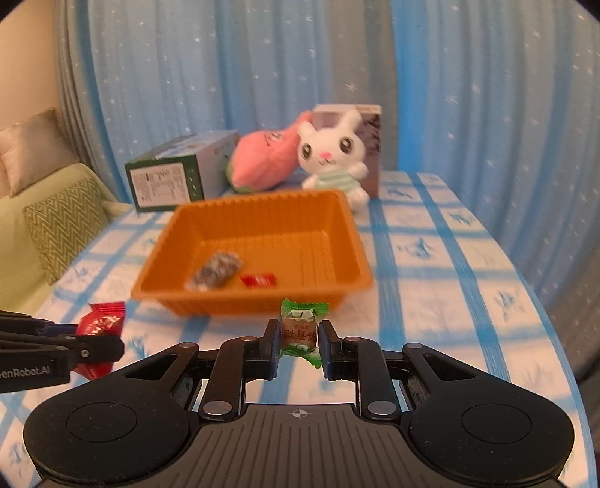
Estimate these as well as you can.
how far is the small green-wrapped candy @ 302,330 from the spot at 434,58 in real life
Answer:
About 0.741m
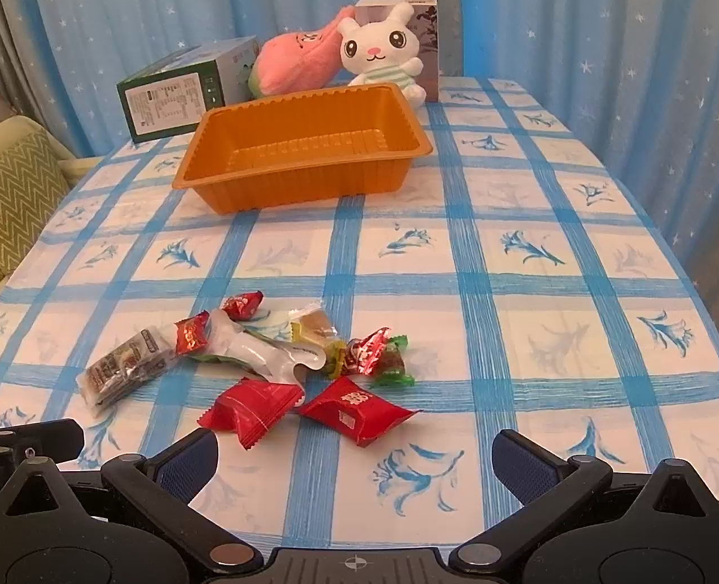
how far is the spot at 130,145 from the white plush rabbit @ 385,55 in real life
Answer:
About 0.486m
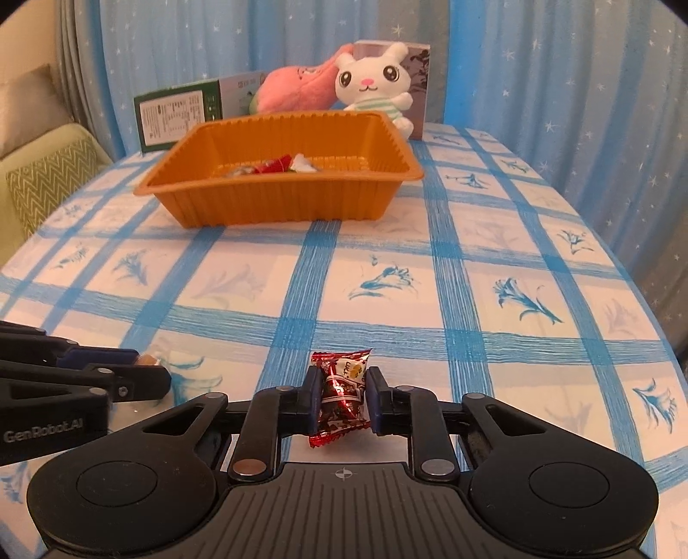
how far is the red foil candy @ 343,396 from the spot at 125,71 in real life
Answer:
About 1.425m
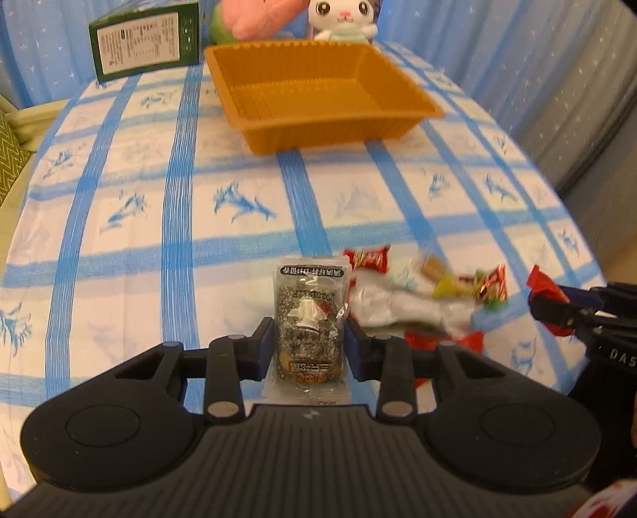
how far is the empty orange tray @ 319,96 from the green box @ 147,40 in real life
Answer:
About 0.321m
